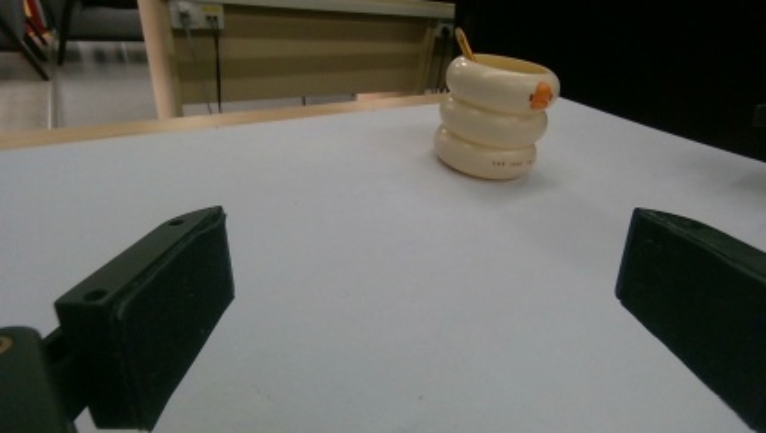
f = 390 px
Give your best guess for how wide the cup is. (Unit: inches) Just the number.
3.9

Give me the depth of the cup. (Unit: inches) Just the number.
12.8

